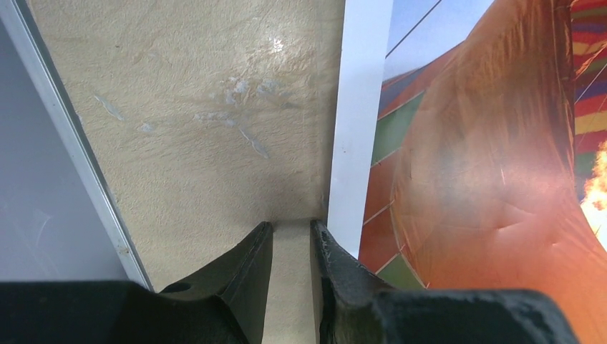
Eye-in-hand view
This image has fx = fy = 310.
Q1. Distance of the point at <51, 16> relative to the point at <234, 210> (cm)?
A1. 10.3 centimeters.

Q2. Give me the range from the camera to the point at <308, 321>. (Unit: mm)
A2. 179 millimeters.

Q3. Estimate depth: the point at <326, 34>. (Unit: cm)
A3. 11.3 centimeters.

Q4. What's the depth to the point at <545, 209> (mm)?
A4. 138 millimeters.

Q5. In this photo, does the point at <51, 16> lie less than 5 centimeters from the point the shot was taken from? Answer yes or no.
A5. No.

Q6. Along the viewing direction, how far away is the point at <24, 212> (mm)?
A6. 156 millimeters.

